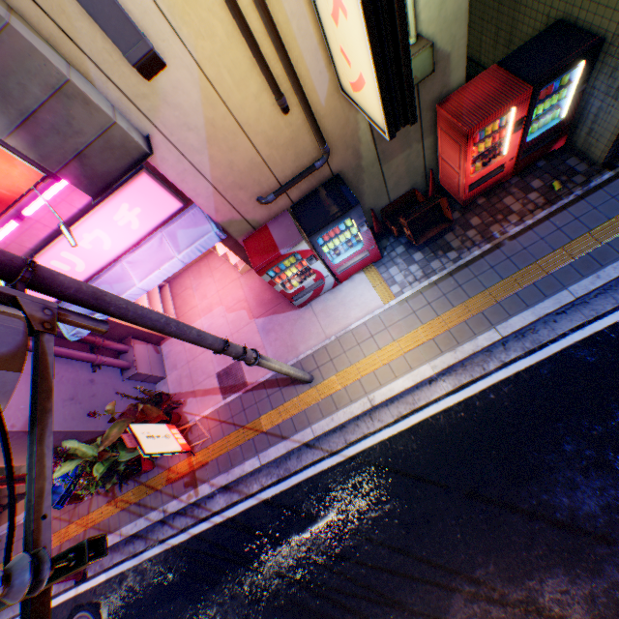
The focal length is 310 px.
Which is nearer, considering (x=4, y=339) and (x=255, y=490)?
(x=4, y=339)

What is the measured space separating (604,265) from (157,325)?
285 inches

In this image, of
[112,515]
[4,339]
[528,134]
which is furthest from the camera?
[112,515]

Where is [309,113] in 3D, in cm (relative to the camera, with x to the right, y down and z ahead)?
(-1, -290, 458)

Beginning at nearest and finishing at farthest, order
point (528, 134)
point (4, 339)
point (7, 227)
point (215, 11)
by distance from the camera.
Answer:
point (4, 339)
point (215, 11)
point (7, 227)
point (528, 134)

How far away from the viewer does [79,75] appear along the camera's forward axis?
3.33 m

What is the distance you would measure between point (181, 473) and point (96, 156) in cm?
685

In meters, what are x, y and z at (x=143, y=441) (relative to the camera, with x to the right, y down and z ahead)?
(-3.25, 2.59, 6.06)

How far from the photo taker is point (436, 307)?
6.38 metres

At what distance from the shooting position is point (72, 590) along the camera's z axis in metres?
7.73

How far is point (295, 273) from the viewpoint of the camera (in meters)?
6.55

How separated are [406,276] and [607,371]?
3744 mm

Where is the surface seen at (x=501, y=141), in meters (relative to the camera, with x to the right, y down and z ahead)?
(3.61, -3.16, 5.82)

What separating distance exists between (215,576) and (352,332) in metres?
5.91

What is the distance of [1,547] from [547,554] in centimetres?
1347

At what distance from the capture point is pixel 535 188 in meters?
6.43

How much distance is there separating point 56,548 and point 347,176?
38.3 feet

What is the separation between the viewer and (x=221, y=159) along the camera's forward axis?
15.8 feet

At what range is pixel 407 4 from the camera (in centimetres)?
405

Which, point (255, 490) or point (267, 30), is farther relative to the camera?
point (255, 490)

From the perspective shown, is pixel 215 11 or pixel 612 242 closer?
pixel 215 11

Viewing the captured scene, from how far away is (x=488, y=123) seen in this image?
5137 mm

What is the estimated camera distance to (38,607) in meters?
1.40
